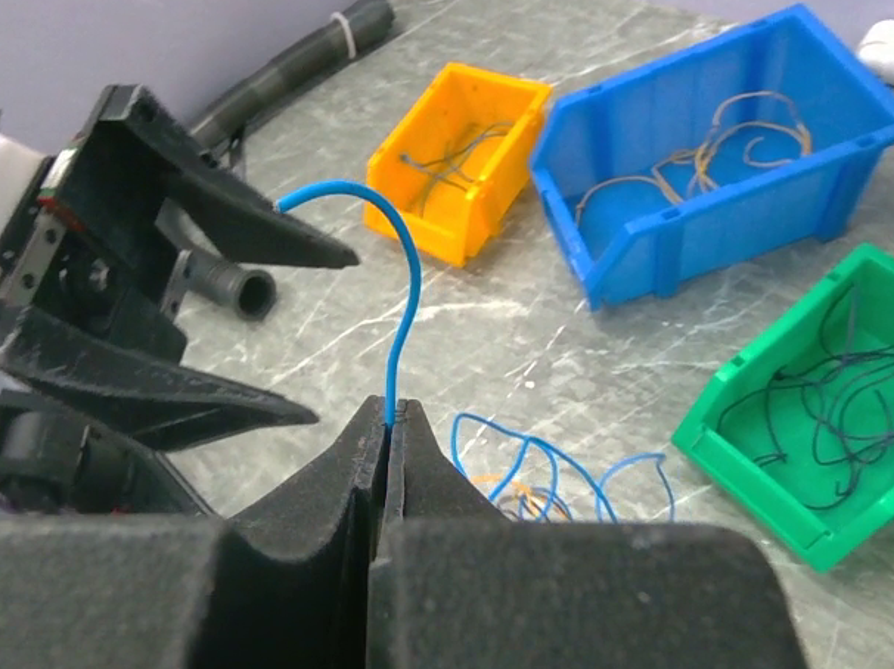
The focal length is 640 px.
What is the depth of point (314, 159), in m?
0.748
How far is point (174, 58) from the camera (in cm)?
75.6
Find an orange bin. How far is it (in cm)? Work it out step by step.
Pixel: (446, 168)
Edge pixels: (401, 122), (521, 188)
Span in pixels = sqrt((521 - 401)**2 + (188 - 122)**2) = 137 px
True span ~ 13.2 cm
Depth = focal length * true span / span in pixels = 640 * 13.2 / 137 = 61.7 cm
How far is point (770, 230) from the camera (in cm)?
50.0
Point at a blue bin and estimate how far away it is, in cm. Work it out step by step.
Pixel: (646, 242)
Edge pixels: (686, 49), (767, 251)
Span in pixels = sqrt((767 - 686)**2 + (251 - 49)**2) = 218 px
True span ~ 17.5 cm
Depth = focal length * true span / span in pixels = 640 * 17.5 / 218 = 51.4 cm
